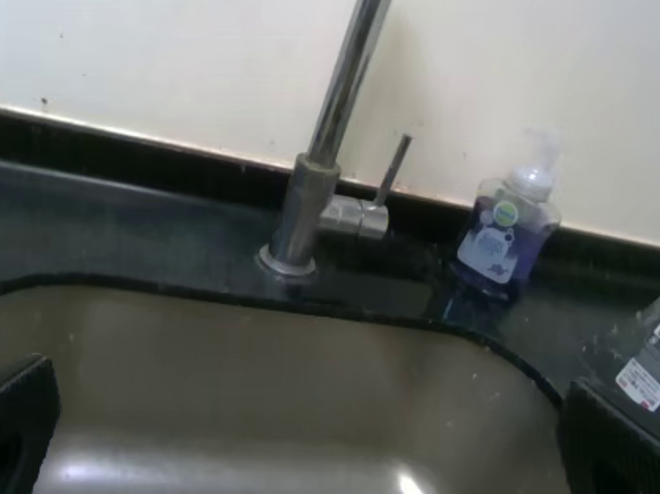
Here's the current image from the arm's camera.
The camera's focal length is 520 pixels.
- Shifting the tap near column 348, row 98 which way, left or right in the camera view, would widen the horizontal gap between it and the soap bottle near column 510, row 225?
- Left
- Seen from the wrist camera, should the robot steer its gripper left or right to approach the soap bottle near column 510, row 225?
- Right
